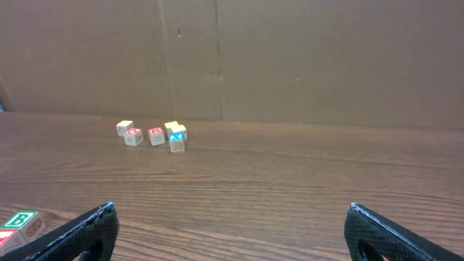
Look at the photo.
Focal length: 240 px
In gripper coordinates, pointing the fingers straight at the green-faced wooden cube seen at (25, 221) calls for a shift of 27.1 cm left and 16.7 cm down.
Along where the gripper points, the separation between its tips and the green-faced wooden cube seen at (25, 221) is 15.5 cm.
